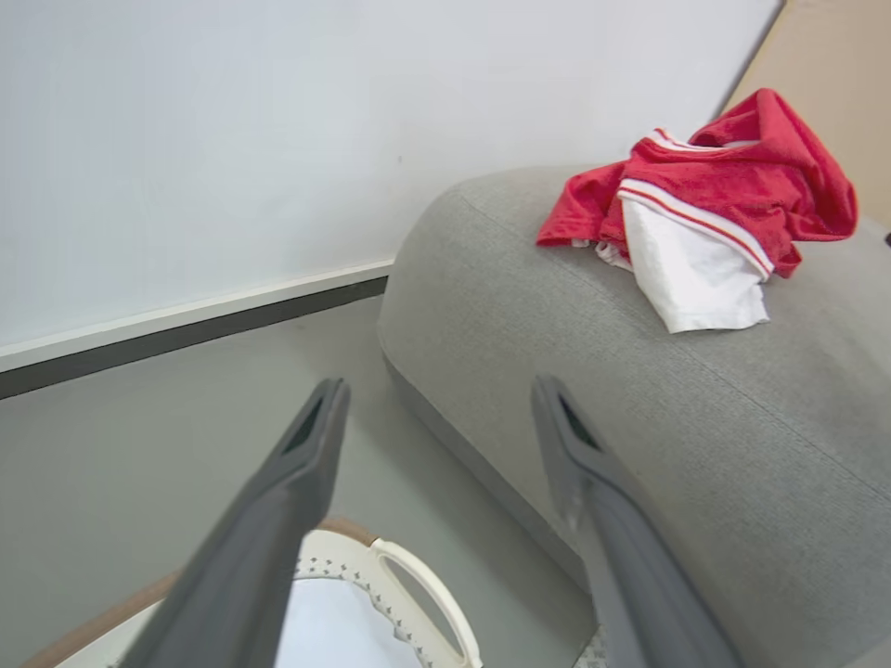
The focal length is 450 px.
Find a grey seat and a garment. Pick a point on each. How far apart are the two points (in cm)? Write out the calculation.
Grey seat: pixel (781, 425), depth ~ 31.7 cm
Garment: pixel (707, 202), depth ~ 36.1 cm
Offset across the image ~ 17.6 cm
Depth offset = 36.1 - 31.7 = 4.4 cm
Total distance = sqrt(offset across the image**2 + depth offset**2) = sqrt(17.6**2 + 4.4**2) = 18.1 cm
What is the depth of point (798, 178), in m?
0.360
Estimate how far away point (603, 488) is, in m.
0.074
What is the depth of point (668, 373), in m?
0.351
